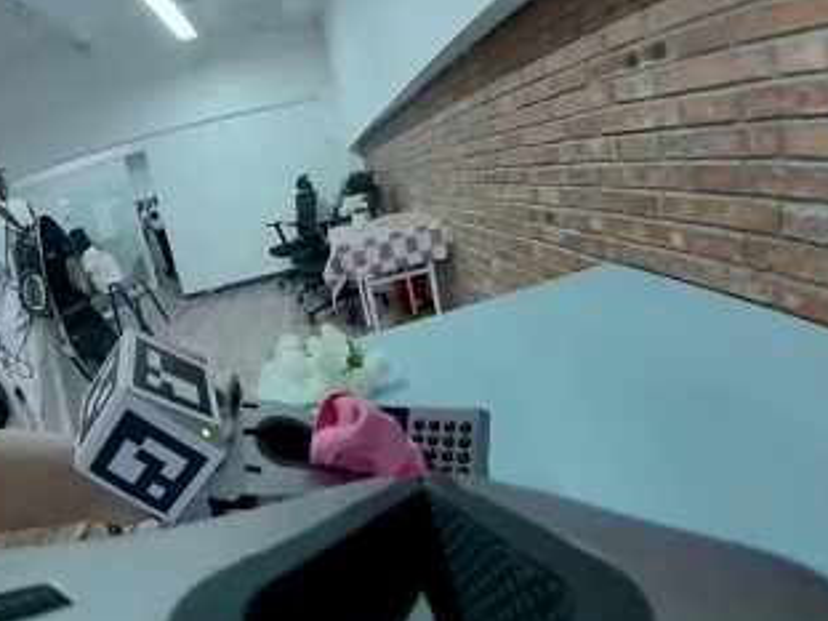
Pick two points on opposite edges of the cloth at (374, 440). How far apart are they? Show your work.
Physical span ≈ 7.8 cm
Edge pixels: (316, 426), (422, 452)
Span in pixels = √((422 - 316)² + (452 - 426)²) = 109 px
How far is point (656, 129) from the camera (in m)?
0.69
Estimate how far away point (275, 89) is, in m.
4.32
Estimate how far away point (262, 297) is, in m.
4.07
